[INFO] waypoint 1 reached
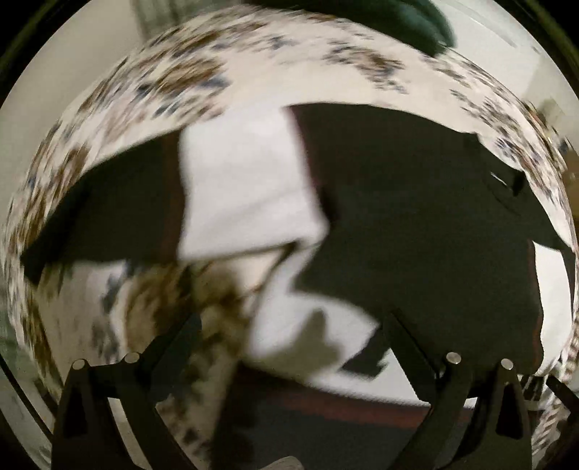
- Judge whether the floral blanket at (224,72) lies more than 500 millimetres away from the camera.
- nope
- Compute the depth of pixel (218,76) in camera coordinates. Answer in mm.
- approximately 289 millimetres
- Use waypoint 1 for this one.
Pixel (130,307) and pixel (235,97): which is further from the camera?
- pixel (235,97)
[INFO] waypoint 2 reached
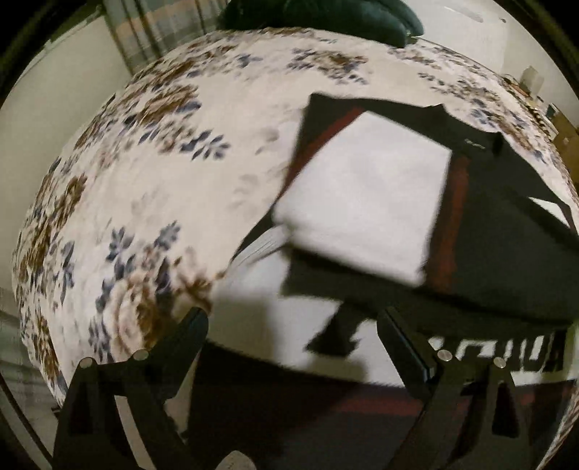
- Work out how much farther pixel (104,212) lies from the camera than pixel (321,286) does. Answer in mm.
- approximately 74 millimetres
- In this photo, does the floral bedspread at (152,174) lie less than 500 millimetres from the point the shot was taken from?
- yep
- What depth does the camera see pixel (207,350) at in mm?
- approximately 162 millimetres
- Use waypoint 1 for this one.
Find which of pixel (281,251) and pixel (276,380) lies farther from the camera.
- pixel (281,251)
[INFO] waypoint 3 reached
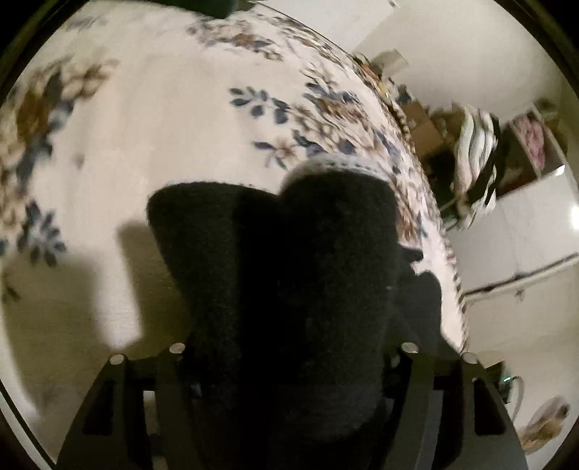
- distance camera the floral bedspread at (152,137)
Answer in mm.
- approximately 120 millimetres
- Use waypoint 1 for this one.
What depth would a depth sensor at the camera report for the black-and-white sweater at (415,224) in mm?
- approximately 184 millimetres
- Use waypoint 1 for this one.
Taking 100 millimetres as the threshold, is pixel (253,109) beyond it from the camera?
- yep
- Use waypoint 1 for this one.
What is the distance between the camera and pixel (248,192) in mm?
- approximately 209 millimetres
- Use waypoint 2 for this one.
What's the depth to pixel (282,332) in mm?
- approximately 164 millimetres
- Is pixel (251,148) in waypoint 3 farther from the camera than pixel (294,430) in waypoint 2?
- yep
